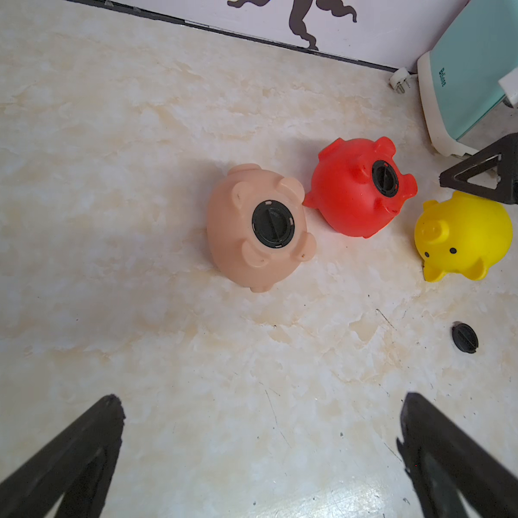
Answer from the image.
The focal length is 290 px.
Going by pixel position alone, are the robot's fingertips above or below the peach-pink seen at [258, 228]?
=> Below
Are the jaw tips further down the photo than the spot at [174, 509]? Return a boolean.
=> False
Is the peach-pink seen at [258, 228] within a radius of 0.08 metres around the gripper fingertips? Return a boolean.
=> False
